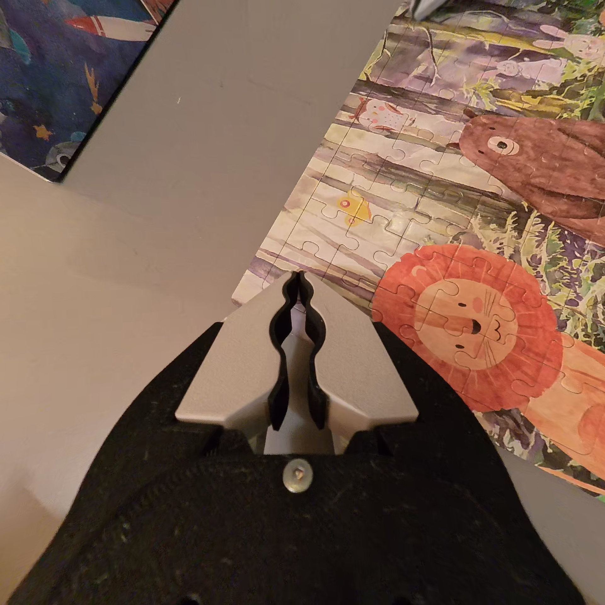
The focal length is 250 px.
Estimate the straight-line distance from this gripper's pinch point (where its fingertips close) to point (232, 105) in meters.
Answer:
0.141

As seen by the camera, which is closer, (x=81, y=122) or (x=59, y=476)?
(x=59, y=476)

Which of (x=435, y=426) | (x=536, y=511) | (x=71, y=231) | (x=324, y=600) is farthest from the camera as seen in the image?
(x=71, y=231)

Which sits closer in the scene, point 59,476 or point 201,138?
point 59,476

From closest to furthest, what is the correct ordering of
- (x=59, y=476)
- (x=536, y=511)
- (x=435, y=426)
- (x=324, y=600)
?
(x=324, y=600), (x=435, y=426), (x=536, y=511), (x=59, y=476)

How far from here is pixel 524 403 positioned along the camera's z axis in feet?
0.430

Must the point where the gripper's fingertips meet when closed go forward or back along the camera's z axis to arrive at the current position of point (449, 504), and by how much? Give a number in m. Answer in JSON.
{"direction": "back", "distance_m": 0.106}

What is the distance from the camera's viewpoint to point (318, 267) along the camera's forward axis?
6.11 inches

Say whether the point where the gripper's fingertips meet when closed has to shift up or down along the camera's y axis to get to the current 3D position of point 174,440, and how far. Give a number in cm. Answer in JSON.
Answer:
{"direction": "down", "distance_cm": 4.7}

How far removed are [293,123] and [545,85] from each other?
0.543 feet

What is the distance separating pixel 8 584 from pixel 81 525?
181 millimetres

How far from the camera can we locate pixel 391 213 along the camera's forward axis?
6.22 inches

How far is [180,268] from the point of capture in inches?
6.40

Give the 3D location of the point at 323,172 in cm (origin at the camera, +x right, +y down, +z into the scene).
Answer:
(1.4, -8.6, 16.8)

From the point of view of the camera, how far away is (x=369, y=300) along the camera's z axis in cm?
14.9

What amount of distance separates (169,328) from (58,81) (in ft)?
0.586

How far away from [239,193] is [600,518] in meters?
0.257

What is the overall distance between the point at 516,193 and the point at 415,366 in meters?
0.147

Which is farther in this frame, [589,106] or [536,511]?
[589,106]

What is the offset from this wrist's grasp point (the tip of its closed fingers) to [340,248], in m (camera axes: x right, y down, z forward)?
(0.023, -0.019, 0.004)

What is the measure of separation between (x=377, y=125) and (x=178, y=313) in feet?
0.590

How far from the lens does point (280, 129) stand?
0.177 metres

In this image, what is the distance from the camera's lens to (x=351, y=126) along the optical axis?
0.565ft

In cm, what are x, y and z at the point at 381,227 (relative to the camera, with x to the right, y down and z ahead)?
(4.9, -4.6, 15.7)

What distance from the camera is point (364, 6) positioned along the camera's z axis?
0.191 meters

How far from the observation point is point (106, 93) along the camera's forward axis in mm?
187

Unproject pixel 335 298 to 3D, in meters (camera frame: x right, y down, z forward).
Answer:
(0.014, -0.002, 0.111)
